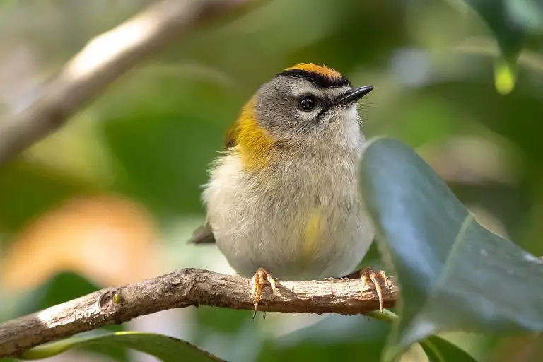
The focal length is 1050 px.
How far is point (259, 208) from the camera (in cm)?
26.0
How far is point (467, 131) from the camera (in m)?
0.300
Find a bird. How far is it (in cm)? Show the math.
Pixel: (292, 184)
Opposite edges: (264, 315), (307, 63)
Size in the image = sqrt((307 - 264)^2 + (315 - 63)^2) = 256 px
True size: about 6.5 cm
Distance from the camera = focal length * true size / size in the image = 1050 * 6.5 / 256 = 26.7 cm
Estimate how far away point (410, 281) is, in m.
0.169
